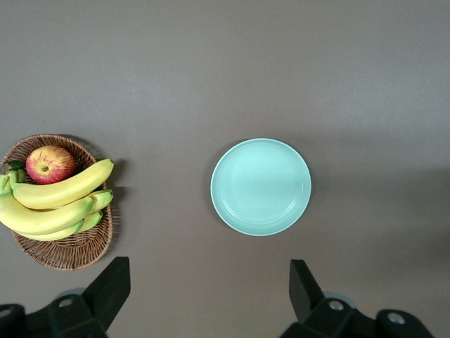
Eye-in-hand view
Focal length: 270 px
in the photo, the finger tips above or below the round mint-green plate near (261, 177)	Below.
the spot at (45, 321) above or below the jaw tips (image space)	Below.
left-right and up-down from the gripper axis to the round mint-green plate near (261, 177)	80 mm right and 16 mm up.
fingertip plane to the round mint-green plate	392 mm.
